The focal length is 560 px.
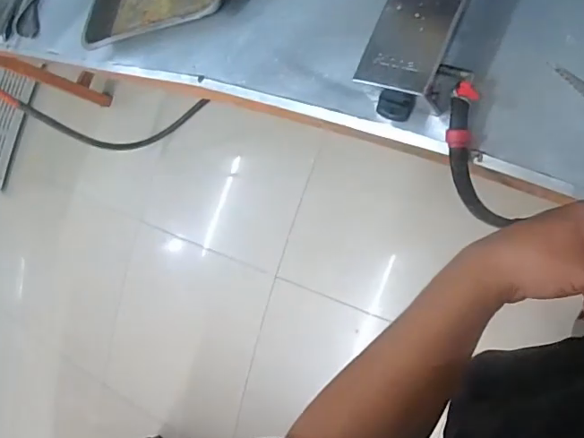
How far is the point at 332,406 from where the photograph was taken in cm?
36.8

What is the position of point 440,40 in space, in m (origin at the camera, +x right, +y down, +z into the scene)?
(0.140, -0.188, 0.543)

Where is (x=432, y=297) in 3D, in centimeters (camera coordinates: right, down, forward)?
(9.8, 5.5, 37.4)

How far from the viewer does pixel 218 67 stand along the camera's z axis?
746mm

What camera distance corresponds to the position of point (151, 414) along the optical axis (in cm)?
178.5

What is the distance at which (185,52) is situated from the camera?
2.563 ft

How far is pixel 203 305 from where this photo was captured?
1714mm

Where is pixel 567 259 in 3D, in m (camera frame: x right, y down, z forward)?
(0.189, 0.025, 0.347)

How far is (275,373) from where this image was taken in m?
1.58

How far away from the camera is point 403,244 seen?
1430mm

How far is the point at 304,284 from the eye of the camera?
1.56m

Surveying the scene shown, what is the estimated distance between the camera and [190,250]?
1.76m
